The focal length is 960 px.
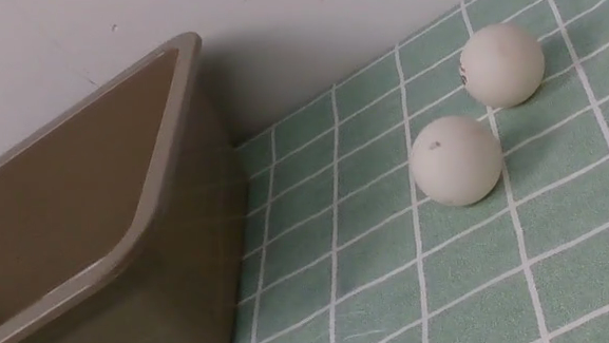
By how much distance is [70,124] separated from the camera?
59.5 cm

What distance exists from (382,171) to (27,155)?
0.788 feet

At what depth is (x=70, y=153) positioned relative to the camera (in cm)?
60.5

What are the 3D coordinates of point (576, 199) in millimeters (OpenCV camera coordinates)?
(110, 12, 383)

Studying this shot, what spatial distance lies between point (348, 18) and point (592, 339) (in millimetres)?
313

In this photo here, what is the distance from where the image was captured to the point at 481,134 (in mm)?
419

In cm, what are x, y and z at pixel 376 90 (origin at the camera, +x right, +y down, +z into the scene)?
(4.3, -4.8, 56.9)

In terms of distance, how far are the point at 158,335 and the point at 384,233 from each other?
11.6 cm

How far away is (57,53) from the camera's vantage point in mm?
607

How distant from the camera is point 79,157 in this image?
0.606 m

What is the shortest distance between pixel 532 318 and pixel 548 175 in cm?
7.9

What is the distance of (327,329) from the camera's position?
0.430m

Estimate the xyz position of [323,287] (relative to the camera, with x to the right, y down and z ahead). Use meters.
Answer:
(0.009, 0.056, 0.457)

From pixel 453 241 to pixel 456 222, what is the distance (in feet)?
0.038

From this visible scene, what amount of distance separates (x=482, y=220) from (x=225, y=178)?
0.182m

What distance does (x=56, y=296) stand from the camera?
414 mm

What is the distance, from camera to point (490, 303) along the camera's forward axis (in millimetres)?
373

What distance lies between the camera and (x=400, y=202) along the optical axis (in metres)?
0.465
